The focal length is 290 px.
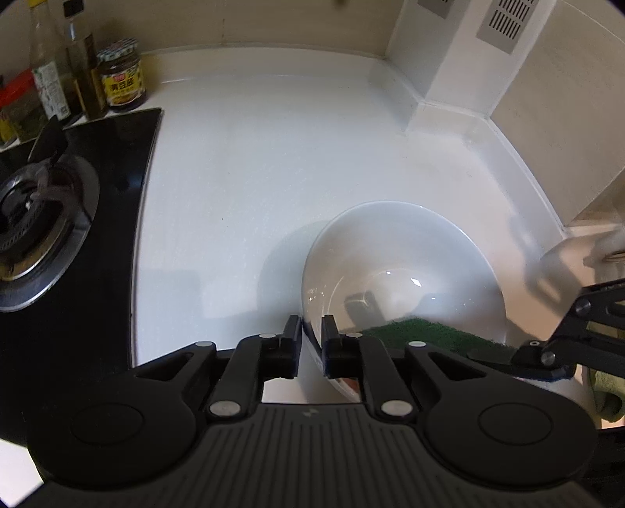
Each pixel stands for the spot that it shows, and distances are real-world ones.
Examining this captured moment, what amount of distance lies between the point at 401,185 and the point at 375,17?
0.298m

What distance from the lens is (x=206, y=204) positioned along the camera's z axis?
267 mm

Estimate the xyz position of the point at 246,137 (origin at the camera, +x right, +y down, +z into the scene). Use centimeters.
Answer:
(-8.0, -14.0, 32.4)

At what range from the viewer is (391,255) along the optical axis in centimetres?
20.8

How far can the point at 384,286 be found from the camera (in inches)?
8.31

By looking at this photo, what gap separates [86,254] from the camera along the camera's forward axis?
0.208m

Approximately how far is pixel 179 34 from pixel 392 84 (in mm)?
345

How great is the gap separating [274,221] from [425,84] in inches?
11.74

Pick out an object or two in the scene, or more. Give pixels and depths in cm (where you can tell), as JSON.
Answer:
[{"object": "labelled jar", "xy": [120, 76], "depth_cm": 27.0}, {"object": "steel-ringed gas burner", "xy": [35, 234]}, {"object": "black glass hob", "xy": [113, 164]}]

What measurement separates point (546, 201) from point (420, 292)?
278 millimetres

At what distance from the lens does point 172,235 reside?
0.244 meters

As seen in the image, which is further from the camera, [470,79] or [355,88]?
[355,88]

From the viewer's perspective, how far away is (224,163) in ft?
0.977

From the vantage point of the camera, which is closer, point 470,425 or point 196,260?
point 470,425

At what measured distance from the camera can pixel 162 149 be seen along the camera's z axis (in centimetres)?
29.3

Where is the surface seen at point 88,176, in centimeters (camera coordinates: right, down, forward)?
(-25.0, -8.7, 24.5)

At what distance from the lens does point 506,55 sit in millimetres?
279

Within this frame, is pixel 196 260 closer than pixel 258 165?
Yes
